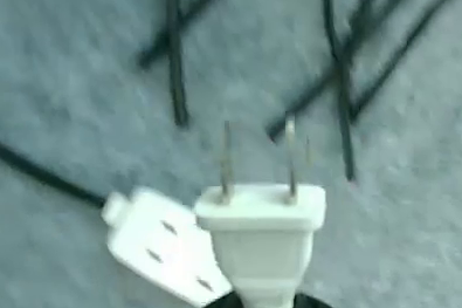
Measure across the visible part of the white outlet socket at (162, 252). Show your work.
Real size ~ 3.2 cm
Endpoints: (147, 280), (189, 208)
Apparent size = sqrt((189 - 147)**2 + (280 - 208)**2) = 83 px
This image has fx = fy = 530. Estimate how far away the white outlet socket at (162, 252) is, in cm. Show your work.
Depth = focal length * real size / apparent size = 530 * 3.2 / 83 = 20.4 cm
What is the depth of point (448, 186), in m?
0.23
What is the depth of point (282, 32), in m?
0.22
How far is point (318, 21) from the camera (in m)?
0.22
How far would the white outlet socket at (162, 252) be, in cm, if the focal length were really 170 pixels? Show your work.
Depth = focal length * real size / apparent size = 170 * 3.2 / 83 = 6.6 cm
